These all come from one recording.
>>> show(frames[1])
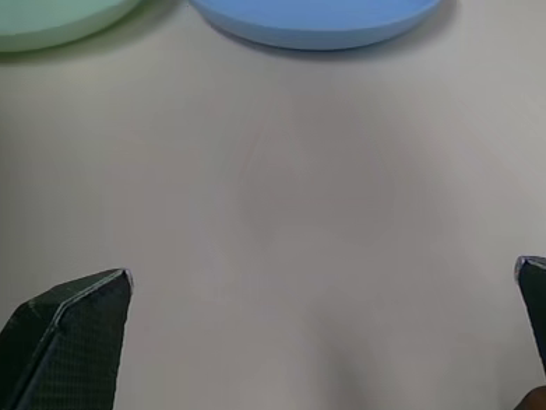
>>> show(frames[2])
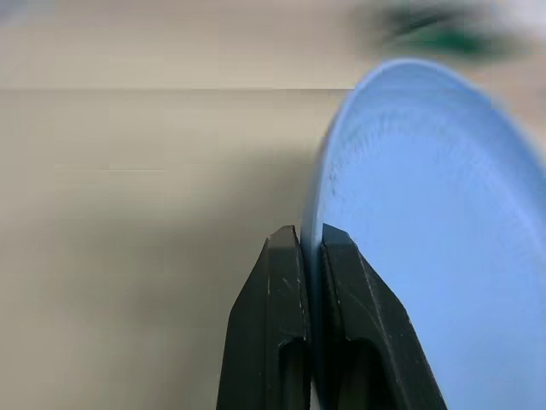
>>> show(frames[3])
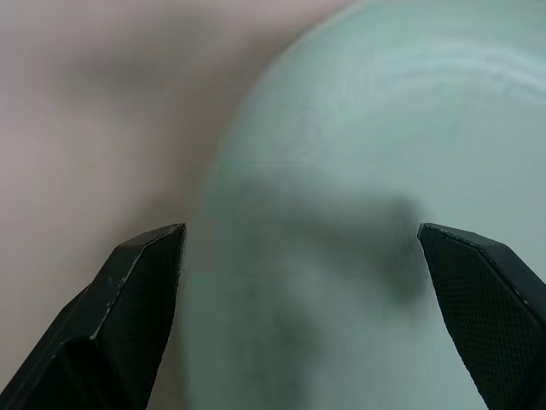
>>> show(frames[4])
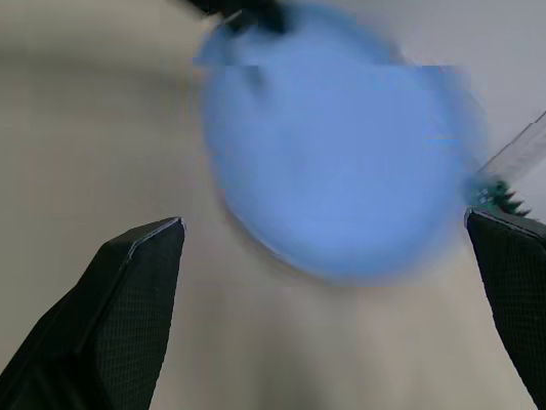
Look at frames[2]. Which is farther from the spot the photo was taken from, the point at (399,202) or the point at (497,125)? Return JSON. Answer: {"answer": "point at (497,125)"}
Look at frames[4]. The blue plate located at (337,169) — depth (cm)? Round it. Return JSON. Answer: {"answer_cm": 28}
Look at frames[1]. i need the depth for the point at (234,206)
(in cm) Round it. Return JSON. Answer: {"answer_cm": 26}
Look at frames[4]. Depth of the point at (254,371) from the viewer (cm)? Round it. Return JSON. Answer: {"answer_cm": 23}
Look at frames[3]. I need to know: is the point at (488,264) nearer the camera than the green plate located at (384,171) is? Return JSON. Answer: {"answer": true}
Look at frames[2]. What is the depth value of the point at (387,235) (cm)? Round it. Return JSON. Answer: {"answer_cm": 13}
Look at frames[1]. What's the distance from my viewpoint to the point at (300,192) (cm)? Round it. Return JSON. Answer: {"answer_cm": 27}
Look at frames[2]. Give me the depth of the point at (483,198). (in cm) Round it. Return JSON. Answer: {"answer_cm": 18}
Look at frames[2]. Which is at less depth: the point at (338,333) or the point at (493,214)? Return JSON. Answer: {"answer": "point at (338,333)"}
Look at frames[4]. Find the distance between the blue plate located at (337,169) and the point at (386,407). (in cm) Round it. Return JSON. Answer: {"answer_cm": 16}
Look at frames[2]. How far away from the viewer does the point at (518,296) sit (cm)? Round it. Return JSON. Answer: {"answer_cm": 18}
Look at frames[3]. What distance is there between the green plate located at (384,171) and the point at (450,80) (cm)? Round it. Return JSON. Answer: {"answer_cm": 4}
